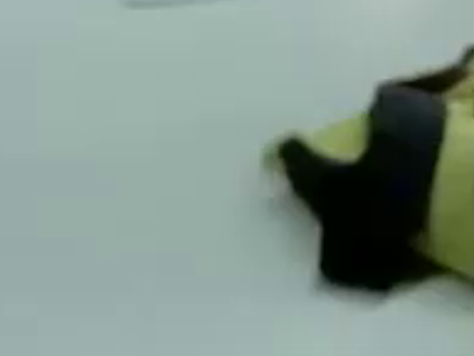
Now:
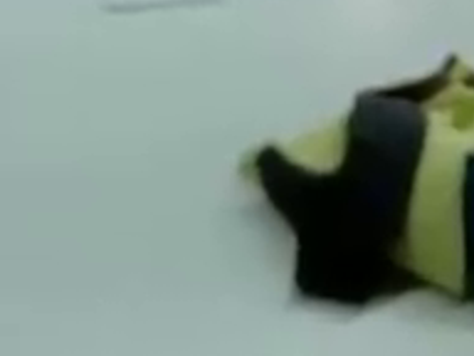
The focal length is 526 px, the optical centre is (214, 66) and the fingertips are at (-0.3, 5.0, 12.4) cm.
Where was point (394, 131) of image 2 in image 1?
[415, 121]
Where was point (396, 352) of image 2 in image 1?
[415, 342]
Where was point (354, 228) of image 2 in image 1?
[376, 217]
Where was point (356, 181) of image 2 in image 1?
[378, 171]
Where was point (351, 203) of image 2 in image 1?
[374, 193]
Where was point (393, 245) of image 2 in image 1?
[415, 234]
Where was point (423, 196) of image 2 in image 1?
[444, 186]
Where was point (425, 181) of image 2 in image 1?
[446, 171]
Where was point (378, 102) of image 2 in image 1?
[399, 93]
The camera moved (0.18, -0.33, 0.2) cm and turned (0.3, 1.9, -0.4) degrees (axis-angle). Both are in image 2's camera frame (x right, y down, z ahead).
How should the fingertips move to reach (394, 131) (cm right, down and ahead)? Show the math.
Match in image 1: (415, 121)
Lens distortion: too large to triangulate
Estimated depth ≈ 27.5 cm
Right of the camera ≈ 9.9 cm
Down from the camera ≈ 3.6 cm
Offset = (right, down, depth) - fingertips = (9.9, 3.6, 27.5) - (-0.3, 5.0, 12.4) = (10.2, -1.4, 15.1) cm
Between the fingers? no
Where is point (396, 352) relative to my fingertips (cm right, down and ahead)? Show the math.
Match in image 1: (415, 342)
Lens distortion: too large to triangulate
Estimated depth ≈ 21.9 cm
Right of the camera ≈ 8.9 cm
Down from the camera ≈ 14.0 cm
Offset = (right, down, depth) - fingertips = (8.9, 14.0, 21.9) - (-0.3, 5.0, 12.4) = (9.2, 9.0, 9.5) cm
Between the fingers? no
